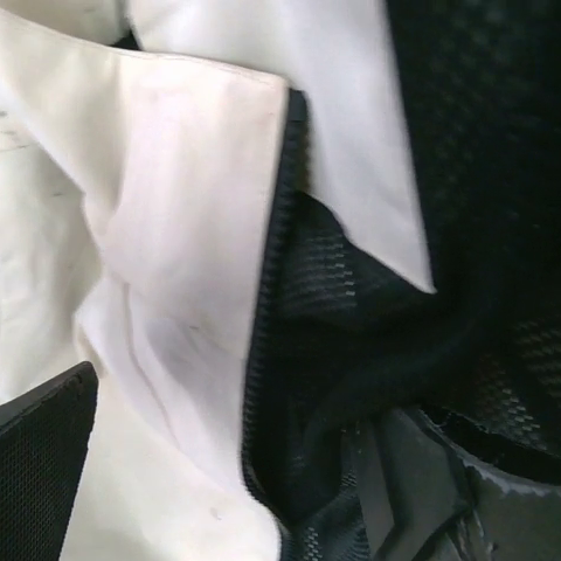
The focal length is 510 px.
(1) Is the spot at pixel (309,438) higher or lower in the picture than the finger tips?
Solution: lower
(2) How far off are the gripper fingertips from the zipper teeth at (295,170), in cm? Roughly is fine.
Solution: 6 cm
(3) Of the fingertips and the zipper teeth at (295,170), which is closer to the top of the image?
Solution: the zipper teeth at (295,170)
